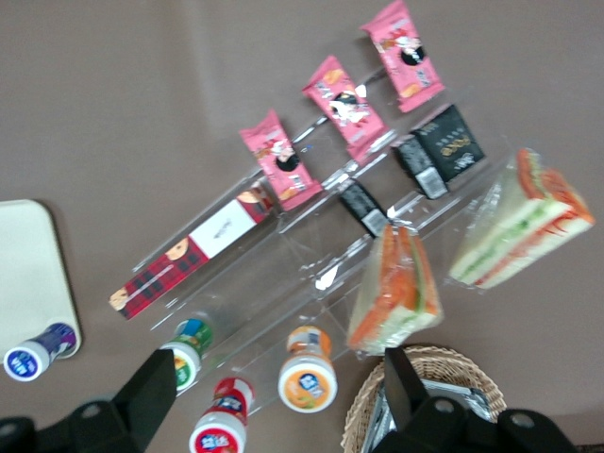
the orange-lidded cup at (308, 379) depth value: 34.5 cm
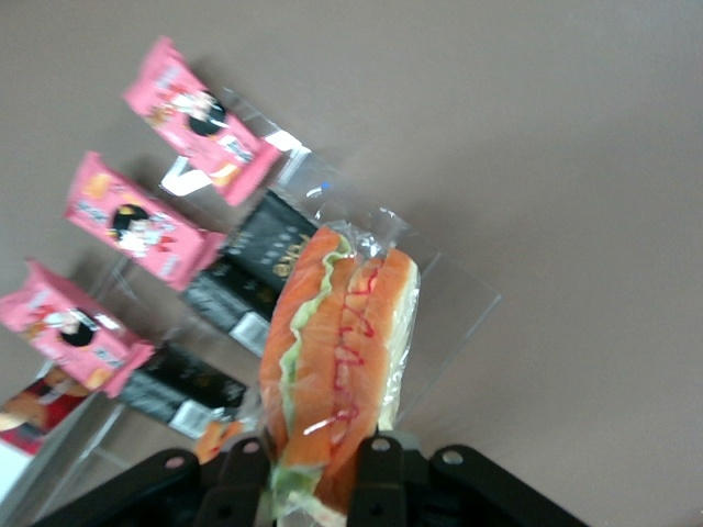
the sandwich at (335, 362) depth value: 12.7 cm
